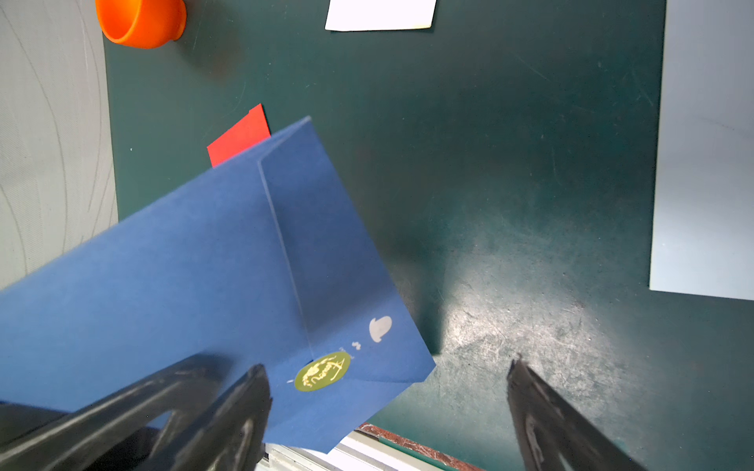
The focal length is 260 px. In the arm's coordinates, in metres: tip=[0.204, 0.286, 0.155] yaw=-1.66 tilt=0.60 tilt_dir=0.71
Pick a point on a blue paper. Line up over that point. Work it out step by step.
Blue paper: pixel (183, 285)
Where the gripper would land: (459, 286)
Gap right in the image ≈ -0.049 m
Gap up in the image ≈ 0.036 m
Image right, in the arm's axes = (cos(yaw), sin(yaw)) = (cos(-1.66), sin(-1.66)) = (-0.089, -0.996)
Image up, in the arm's axes = (-sin(yaw), cos(yaw)) = (0.996, -0.089)
Move = gap right × image right + gap up × image up = -0.049 × (-0.089, -0.996) + 0.036 × (0.996, -0.089) = (0.040, 0.046) m
Target = tip + move = (0.204, 0.286) + (0.040, 0.046) = (0.244, 0.332) m
Distance to move = √(0.040² + 0.046²) = 0.061 m
Already lined up (within 0.02 m)? 0.061 ≥ 0.02, so no
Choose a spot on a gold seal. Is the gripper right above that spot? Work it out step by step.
Gold seal: pixel (323, 372)
Where the gripper would land: (459, 286)
Gap right in the image ≈ -0.049 m
Gap up in the image ≈ -0.023 m
Image right, in the arm's axes = (cos(yaw), sin(yaw)) = (cos(-1.66), sin(-1.66)) = (-0.089, -0.996)
Image up, in the arm's axes = (-sin(yaw), cos(yaw)) = (0.996, -0.089)
Move = gap right × image right + gap up × image up = -0.049 × (-0.089, -0.996) + (-0.023) × (0.996, -0.089) = (-0.019, 0.051) m
Target = tip + move = (0.204, 0.286) + (-0.019, 0.051) = (0.185, 0.337) m
Distance to move = √((-0.019)² + 0.051²) = 0.054 m
Lined up (within 0.02 m)? 0.054 ≥ 0.02, so no
